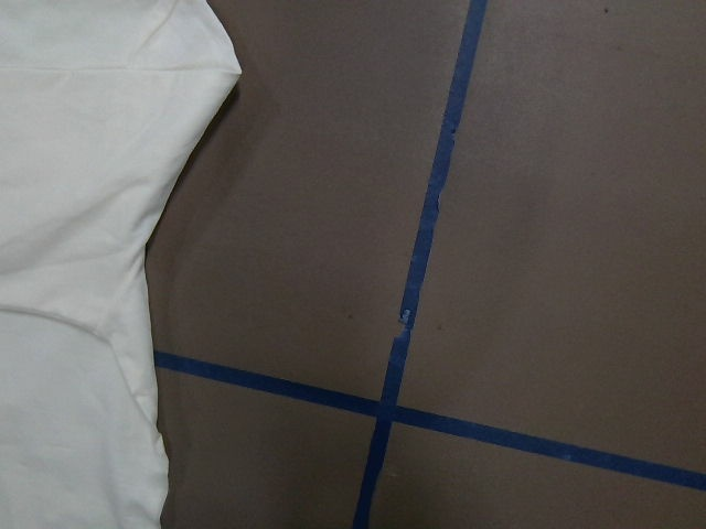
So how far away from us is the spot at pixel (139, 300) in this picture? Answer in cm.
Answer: 32.0 cm.
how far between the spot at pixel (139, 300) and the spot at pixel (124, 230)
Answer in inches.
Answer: Around 1.8 in.
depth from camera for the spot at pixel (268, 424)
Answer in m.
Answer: The depth is 0.316 m.
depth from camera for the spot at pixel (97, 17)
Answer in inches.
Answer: The spot at pixel (97, 17) sits about 12.7 in away.
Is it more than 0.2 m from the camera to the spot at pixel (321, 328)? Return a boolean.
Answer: True
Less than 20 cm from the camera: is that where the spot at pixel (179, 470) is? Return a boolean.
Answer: False
